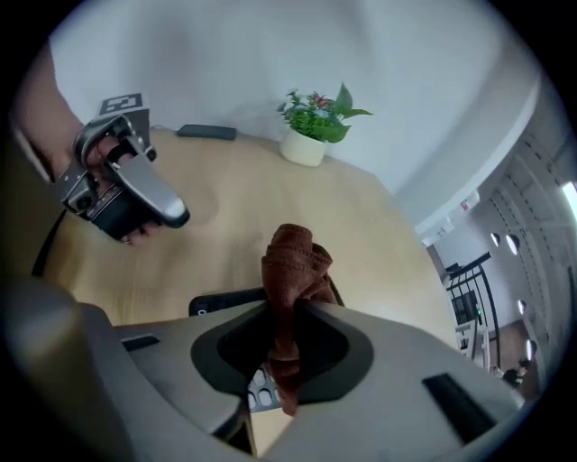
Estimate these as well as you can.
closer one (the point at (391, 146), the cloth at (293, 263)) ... The cloth at (293, 263).
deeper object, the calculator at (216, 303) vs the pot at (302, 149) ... The pot.
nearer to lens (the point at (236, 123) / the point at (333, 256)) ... The point at (333, 256).
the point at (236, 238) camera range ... 0.173 metres.
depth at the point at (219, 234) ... 0.167 metres.
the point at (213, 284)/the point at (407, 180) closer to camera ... The point at (213, 284).
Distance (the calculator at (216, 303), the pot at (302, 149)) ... 0.354 metres.
